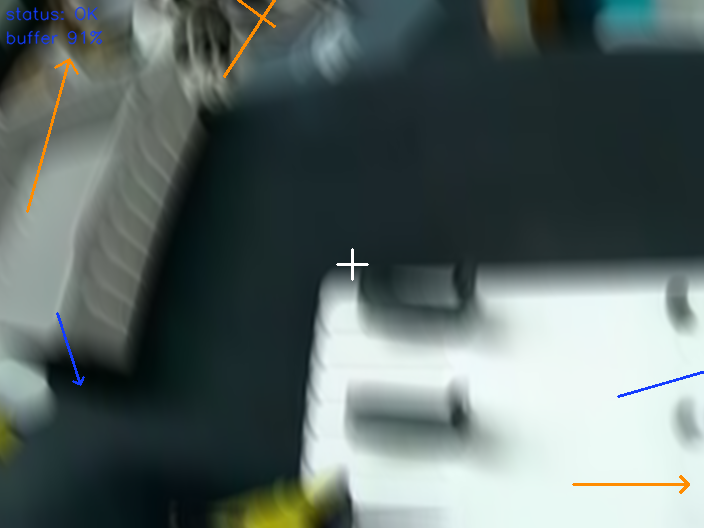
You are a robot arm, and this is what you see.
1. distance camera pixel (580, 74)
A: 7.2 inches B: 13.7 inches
B
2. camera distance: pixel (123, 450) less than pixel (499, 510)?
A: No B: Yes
A
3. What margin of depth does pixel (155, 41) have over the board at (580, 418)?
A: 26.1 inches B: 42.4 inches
A
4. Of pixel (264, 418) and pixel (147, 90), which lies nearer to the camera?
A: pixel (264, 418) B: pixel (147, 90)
A
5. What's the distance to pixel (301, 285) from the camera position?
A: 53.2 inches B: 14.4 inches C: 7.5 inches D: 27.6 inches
B
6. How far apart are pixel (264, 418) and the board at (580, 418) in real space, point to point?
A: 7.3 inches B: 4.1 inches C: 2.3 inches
A
